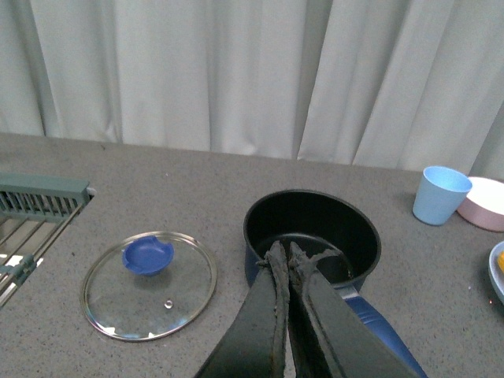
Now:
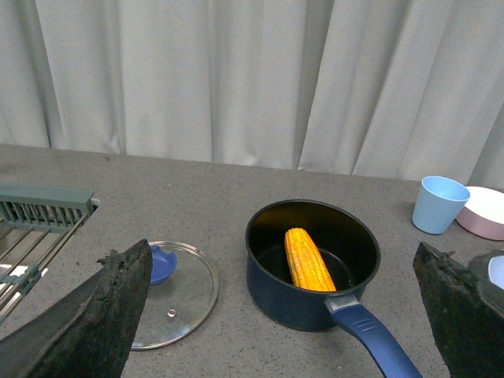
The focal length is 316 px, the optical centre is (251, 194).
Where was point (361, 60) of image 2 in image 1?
[363, 46]
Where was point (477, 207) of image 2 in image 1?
[479, 198]
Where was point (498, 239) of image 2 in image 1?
[499, 231]
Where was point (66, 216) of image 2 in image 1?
[62, 205]
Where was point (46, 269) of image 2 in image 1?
[41, 259]
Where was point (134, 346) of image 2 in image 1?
[130, 338]
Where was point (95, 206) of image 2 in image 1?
[91, 196]
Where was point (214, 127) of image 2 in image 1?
[212, 116]
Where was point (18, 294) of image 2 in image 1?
[13, 284]
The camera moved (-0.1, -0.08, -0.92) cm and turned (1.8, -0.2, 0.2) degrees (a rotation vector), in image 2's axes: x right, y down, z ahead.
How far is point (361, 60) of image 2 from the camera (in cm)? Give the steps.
Same point in image 1: (363, 46)
Lens distortion: small
With the camera's turn undone = (363, 46) rotated by (-1.8, 0.2, -0.2) degrees = (362, 57)
Parallax in y = 57 - 60 = -3 px, too small to triangulate
Depth by eye ≈ 59.2 cm
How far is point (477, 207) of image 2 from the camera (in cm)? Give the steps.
Same point in image 1: (479, 198)
Lens distortion: small
With the camera's turn undone = (479, 198) rotated by (-1.8, 0.2, -0.2) degrees = (481, 207)
Parallax in x = 481 - 477 = 4 px, too small to triangulate
Depth by eye ≈ 61.3 cm
